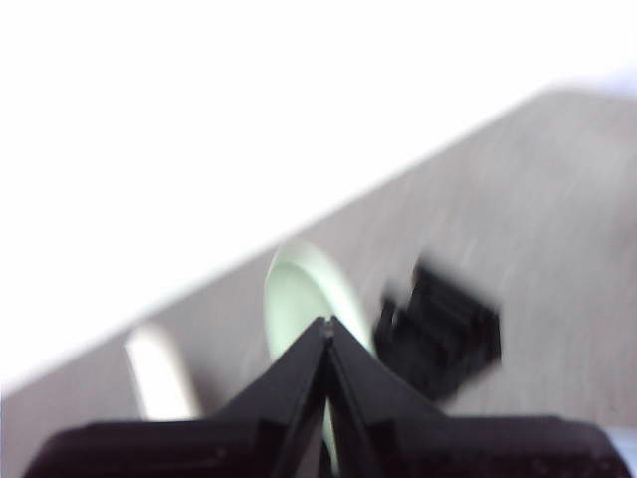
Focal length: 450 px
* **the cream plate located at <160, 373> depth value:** 12.7 inches
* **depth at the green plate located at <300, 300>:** 18.8 inches
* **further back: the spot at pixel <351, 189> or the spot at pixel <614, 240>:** The spot at pixel <351, 189>
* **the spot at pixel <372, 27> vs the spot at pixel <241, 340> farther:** The spot at pixel <372, 27>
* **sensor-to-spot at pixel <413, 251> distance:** 27.1 inches
